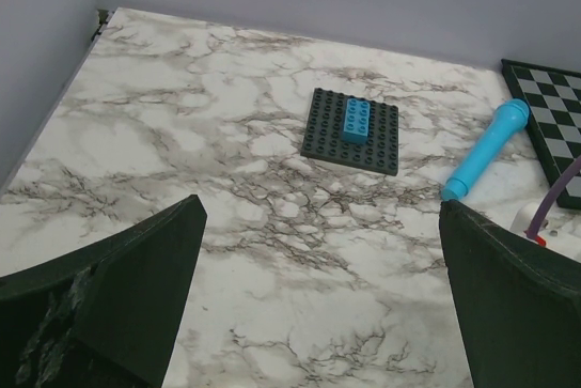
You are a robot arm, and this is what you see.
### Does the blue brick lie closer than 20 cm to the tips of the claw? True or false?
false

